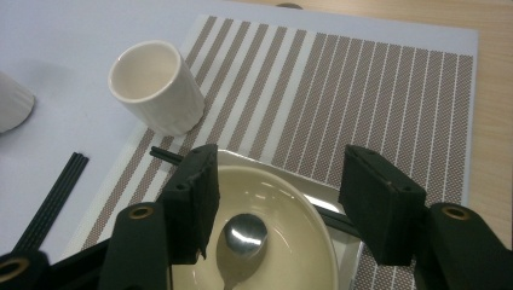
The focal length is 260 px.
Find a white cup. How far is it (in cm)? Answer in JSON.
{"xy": [151, 82], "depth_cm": 24.7}
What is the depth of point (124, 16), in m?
0.353
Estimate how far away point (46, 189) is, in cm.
26.2
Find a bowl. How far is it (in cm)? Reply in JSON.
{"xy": [298, 267], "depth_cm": 18.6}
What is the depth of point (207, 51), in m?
0.305
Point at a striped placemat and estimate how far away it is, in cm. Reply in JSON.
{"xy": [310, 92], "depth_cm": 26.2}
